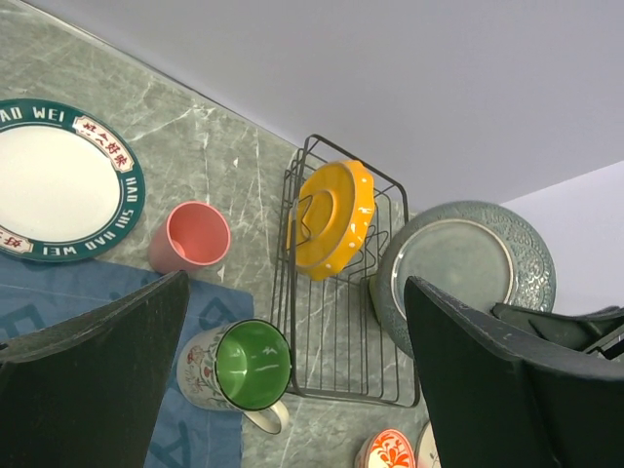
1. I'm aiming for the green-rimmed plate at pixel (58, 185): left or right from here?
a. right
b. left
b. left
2. How far in front of the end effector tip, along its axis, is the green-rimmed plate at pixel (58, 185)?
a. 5 in
b. 3 in
c. 10 in
d. 7 in
c. 10 in
